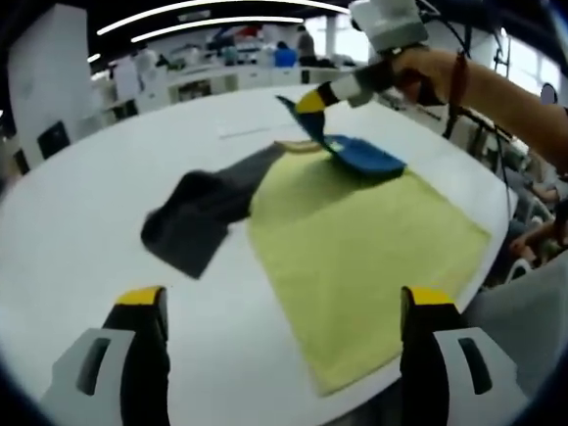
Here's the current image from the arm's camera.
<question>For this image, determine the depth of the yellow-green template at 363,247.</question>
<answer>25.1 cm</answer>
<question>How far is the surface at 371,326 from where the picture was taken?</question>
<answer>17.8 cm</answer>
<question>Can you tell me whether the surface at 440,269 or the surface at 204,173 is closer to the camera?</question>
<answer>the surface at 440,269</answer>
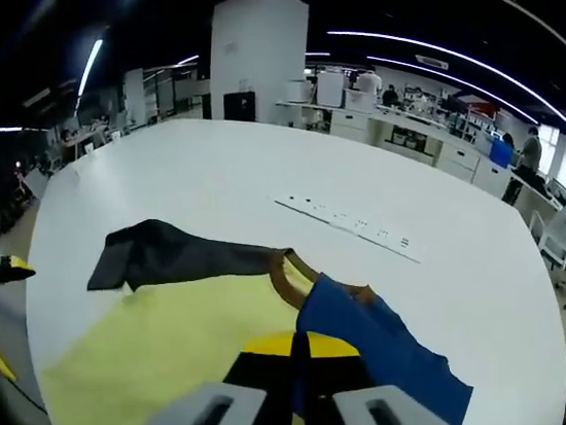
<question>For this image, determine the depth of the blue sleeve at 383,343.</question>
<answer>17.0 cm</answer>
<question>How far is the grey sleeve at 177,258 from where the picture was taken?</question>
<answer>28.4 cm</answer>
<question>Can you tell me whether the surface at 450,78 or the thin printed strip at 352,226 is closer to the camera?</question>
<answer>the thin printed strip at 352,226</answer>
